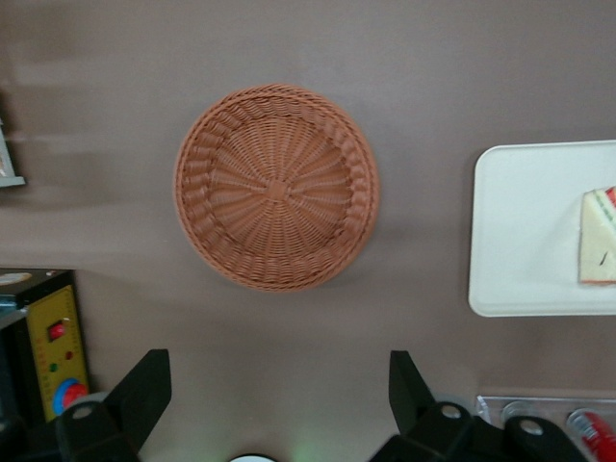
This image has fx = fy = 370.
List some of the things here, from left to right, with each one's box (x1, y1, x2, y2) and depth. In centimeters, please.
1. black and yellow machine: [0, 269, 90, 426]; 57.0 cm
2. round wicker basket: [174, 85, 379, 292]; 56.4 cm
3. white rectangular tray: [469, 141, 616, 317]; 55.4 cm

